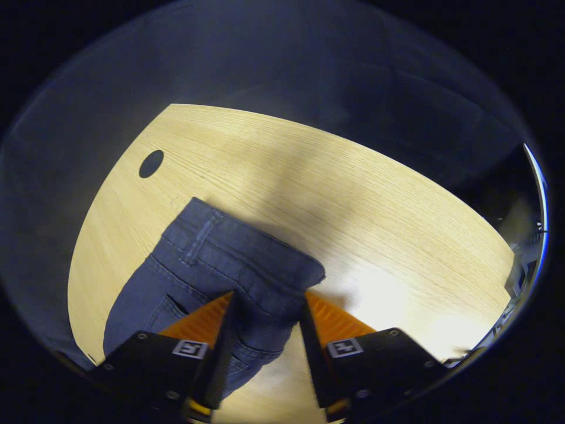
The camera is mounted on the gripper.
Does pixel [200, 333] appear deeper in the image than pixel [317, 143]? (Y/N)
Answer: N
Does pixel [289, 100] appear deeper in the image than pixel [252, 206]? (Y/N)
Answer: Y
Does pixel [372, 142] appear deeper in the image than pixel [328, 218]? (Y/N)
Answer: Y
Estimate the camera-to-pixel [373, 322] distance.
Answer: 0.123 meters
